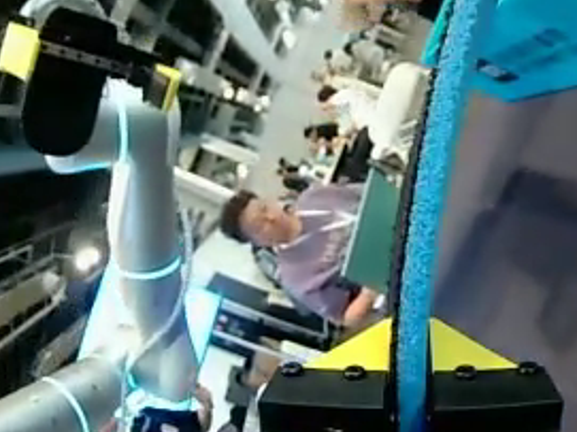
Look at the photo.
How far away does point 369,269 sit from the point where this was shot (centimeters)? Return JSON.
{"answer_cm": 136}
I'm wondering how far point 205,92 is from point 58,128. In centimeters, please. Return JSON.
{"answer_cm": 749}
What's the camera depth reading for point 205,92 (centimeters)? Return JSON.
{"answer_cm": 742}
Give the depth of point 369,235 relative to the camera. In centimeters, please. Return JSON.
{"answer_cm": 137}
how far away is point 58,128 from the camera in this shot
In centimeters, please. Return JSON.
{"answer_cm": 32}
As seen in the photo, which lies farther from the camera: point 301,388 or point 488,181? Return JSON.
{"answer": "point 488,181"}
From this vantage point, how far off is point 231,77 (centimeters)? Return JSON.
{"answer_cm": 755}
